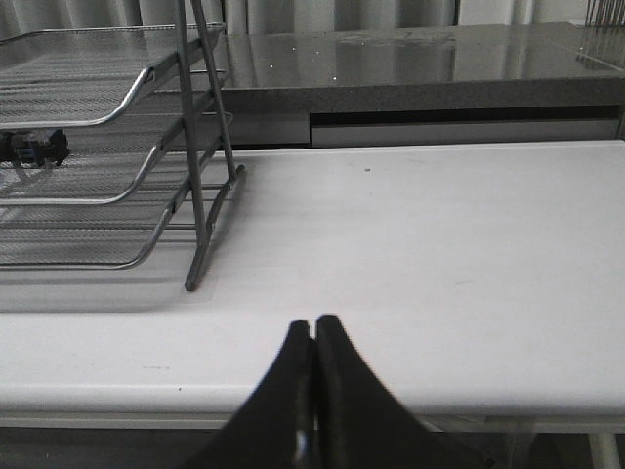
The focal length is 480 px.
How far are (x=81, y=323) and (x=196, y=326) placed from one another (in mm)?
99

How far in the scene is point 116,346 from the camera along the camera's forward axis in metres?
0.382

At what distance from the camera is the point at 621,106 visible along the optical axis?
701mm

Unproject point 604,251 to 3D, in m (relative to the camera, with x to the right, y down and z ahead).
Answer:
(0.285, 0.028, 0.470)

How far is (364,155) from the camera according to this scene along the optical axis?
717 mm

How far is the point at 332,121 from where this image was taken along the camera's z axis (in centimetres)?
74.5

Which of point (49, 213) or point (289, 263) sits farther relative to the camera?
point (49, 213)

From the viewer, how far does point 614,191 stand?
584 millimetres

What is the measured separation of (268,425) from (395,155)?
66.7cm

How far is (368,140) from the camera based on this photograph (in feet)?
2.444

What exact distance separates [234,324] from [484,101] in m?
0.509

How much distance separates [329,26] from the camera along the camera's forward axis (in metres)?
1.256

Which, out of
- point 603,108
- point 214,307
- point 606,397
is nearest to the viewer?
point 606,397

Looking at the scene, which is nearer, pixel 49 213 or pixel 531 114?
pixel 49 213

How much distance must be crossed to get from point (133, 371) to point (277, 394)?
31.6cm

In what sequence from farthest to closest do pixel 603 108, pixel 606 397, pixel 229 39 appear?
pixel 229 39 > pixel 603 108 > pixel 606 397

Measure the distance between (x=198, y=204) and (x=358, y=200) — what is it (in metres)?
0.205

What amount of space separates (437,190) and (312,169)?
17.6cm

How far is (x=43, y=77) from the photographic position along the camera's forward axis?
1.677ft

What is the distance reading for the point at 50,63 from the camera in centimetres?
58.3

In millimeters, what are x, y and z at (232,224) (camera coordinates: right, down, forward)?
(-88, 1, 551)

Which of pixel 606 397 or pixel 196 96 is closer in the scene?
pixel 606 397

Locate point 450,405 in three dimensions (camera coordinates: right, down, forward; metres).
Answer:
(0.096, 0.124, 0.328)
